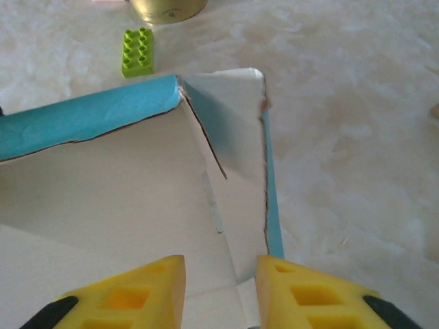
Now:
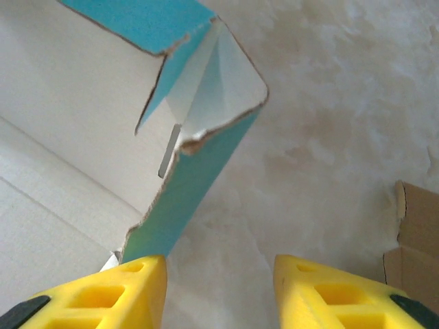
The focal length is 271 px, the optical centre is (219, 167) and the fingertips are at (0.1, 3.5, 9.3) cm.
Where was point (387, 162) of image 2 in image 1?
[409, 99]
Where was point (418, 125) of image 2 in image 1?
[403, 56]
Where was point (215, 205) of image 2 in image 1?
[321, 232]
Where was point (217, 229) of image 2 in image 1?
[339, 250]
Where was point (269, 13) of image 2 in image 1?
[229, 61]
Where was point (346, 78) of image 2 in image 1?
[322, 63]
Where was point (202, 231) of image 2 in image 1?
[330, 260]
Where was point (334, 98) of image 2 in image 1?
[328, 84]
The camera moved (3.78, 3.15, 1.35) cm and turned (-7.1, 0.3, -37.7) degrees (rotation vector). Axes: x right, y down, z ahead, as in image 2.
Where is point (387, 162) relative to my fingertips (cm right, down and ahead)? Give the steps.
In image 1: (409, 99)
Lens distortion: small
With the camera's turn undone = (409, 99) rotated by (7.1, -0.3, 37.7) degrees = (421, 198)
Shift in y = 198 − 162 = 36 px
Pixels from centre = 198 − 167 = 31 px
Depth = (focal length × move down − pixels from centre × move ahead) ÷ shift = (271 × 3.15 − 31 × 1.35) ÷ 36 = (853.65 − 41.85) ÷ 36 = 811.8 ÷ 36 = 22.5 cm
Right of the camera ≈ 14.1 cm
Down from the camera ≈ -0.4 cm
Offset = (right, down, depth) − fingertips = (14.1, -0.4, 22.5) − (0.1, 3.5, 9.3) = (14.0, -3.9, 13.2) cm
If I closed now, would that point be between the fingertips? no
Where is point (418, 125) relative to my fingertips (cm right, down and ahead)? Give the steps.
In image 1: (403, 56)
Lens distortion: small
With the camera's turn undone = (403, 56) rotated by (7.1, -0.3, 37.7) degrees = (447, 160)
Shift in y = 160 − 125 = 35 px
Pixels from centre = 160 − 167 = -7 px
Depth = (focal length × move down − pixels from centre × move ahead) ÷ shift = (271 × 3.15 − (-7) × 1.35) ÷ 35 = (853.65 − (-9.45)) ÷ 35 = 863.1 ÷ 35 = 24.7 cm
Right of the camera ≈ 18.4 cm
Down from the camera ≈ -3.9 cm
Offset = (right, down, depth) − fingertips = (18.4, -3.9, 24.7) − (0.1, 3.5, 9.3) = (18.3, -7.4, 15.4) cm
If I closed now, would that point be between the fingertips? no
